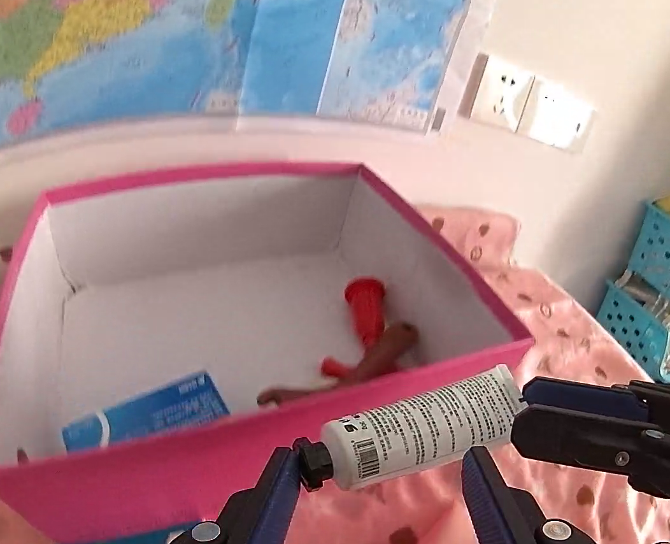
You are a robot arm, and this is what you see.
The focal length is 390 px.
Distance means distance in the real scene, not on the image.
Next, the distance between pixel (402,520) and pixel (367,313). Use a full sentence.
The straight-line distance between pixel (402,520) and pixel (367,313) is 17.1cm.
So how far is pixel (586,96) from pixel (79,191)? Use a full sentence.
Measured in 3D, the distance from pixel (586,96) to pixel (79,191) is 63.0cm.
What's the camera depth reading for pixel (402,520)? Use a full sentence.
From the viewpoint of this photo, pixel (402,520) is 20.4cm away.
